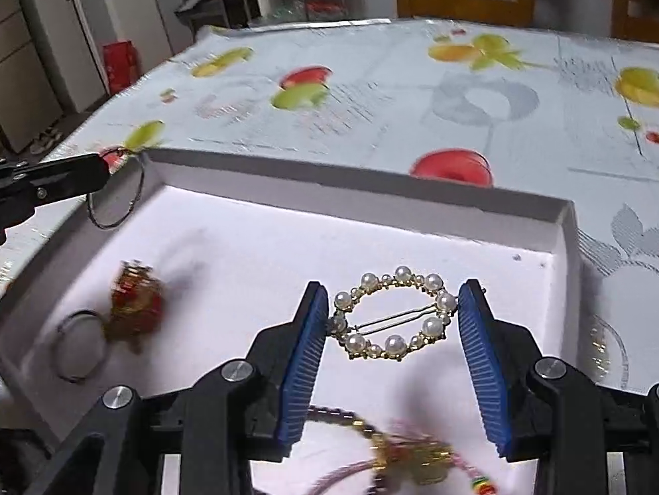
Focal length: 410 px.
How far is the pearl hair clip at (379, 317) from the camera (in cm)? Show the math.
True size: about 3.9 cm
Opposite edges: (336, 340), (443, 286)
Size in the image = sqrt((443 - 336)^2 + (340 - 286)^2) = 120 px
Distance = focal length * true size / size in the image = 410 * 3.9 / 120 = 13.3 cm
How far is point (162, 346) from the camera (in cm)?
17.8
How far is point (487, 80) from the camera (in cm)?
35.6
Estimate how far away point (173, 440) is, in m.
0.06
